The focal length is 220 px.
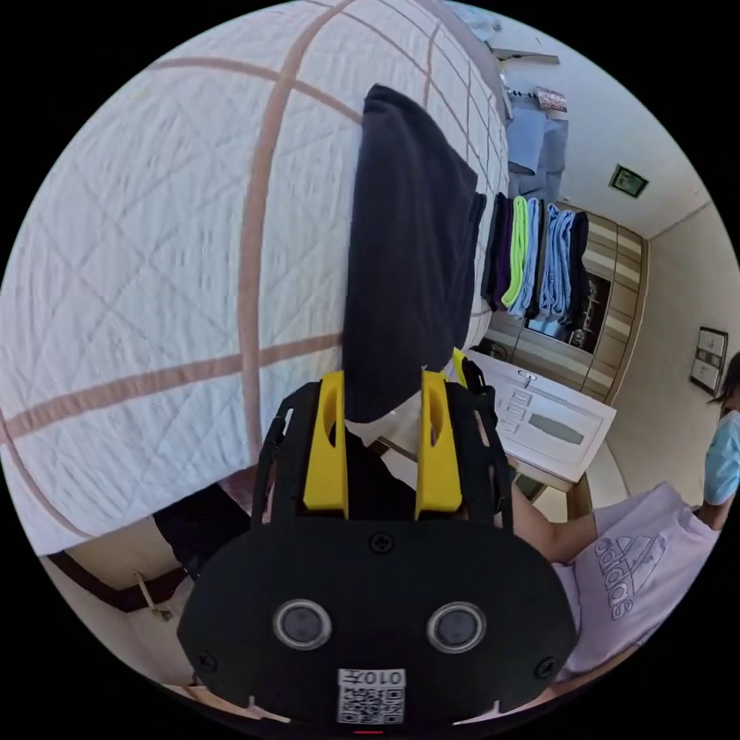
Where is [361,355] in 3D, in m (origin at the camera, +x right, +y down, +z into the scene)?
(-0.009, -0.018, 0.179)

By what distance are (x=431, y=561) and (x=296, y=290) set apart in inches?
5.36

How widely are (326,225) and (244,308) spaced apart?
0.231ft

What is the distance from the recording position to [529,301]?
1.558ft

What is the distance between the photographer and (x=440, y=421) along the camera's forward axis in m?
0.090

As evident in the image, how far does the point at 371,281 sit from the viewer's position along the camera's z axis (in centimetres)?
15.3

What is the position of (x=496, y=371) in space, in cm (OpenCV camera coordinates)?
(109.7, -5.3, 173.1)

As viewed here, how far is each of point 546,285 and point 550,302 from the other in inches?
1.90

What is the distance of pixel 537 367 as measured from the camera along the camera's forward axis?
2.511 meters

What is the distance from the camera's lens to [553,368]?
2450mm

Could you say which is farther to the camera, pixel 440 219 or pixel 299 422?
pixel 440 219

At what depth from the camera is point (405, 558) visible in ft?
0.139

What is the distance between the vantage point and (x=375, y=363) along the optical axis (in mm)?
192

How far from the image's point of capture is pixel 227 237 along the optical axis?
0.235ft

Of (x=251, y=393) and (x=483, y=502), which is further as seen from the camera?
(x=251, y=393)

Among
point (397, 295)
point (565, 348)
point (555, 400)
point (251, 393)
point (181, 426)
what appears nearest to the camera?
point (181, 426)

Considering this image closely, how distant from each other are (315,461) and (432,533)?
47mm

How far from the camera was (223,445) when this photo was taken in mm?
114

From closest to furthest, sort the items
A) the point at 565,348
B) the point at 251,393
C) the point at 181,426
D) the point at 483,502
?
the point at 483,502, the point at 181,426, the point at 251,393, the point at 565,348

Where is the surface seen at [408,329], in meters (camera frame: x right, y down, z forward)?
(0.035, -0.047, 0.205)

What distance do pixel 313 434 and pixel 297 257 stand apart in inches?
3.76

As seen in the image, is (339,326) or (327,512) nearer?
(327,512)

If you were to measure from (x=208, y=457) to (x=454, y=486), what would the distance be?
0.449 ft
